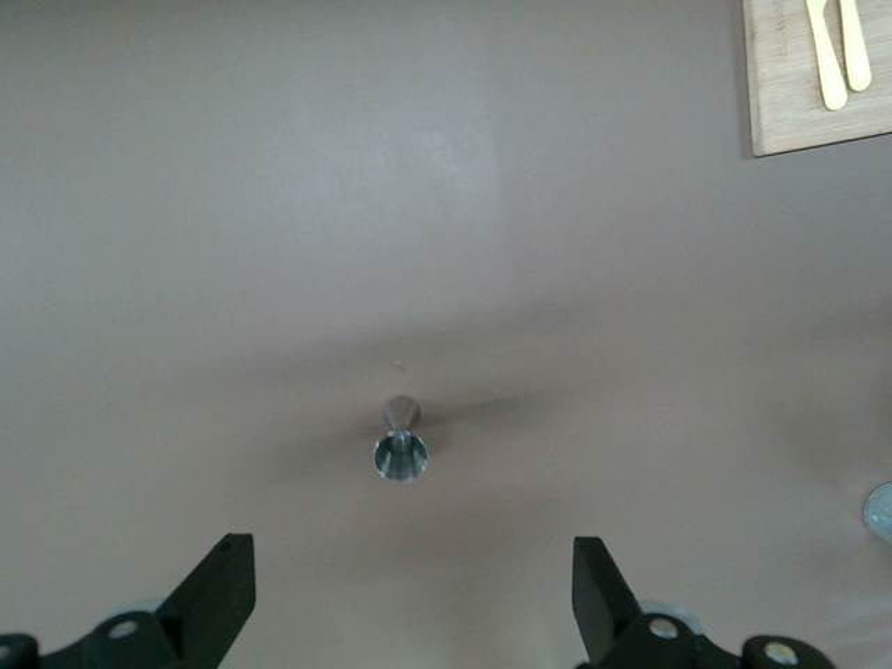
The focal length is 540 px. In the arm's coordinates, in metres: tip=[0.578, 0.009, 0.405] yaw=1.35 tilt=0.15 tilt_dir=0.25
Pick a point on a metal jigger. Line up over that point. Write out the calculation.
Metal jigger: at (400, 453)
Where the gripper would land: (413, 312)
Error right in the picture ≈ -0.015 m
Error up in the picture ≈ -0.115 m
Picture right, in the arm's axes = (cos(yaw), sin(yaw)) = (cos(1.35), sin(1.35)) = (0.219, 0.976)
Picture up, in the arm's axes = (-sin(yaw), cos(yaw)) = (-0.976, 0.219)
Move = error right * picture right + error up * picture up = -0.015 * (0.219, 0.976) + (-0.115) * (-0.976, 0.219) = (0.109, -0.040) m
New position = tip + move = (0.578, 0.009) + (0.109, -0.040) = (0.687, -0.031) m
Length of the move = sqrt(0.109^2 + (-0.040)^2) = 0.116 m
Lined up to begin with (within 0.02 m)? 0.116 >= 0.02, so no
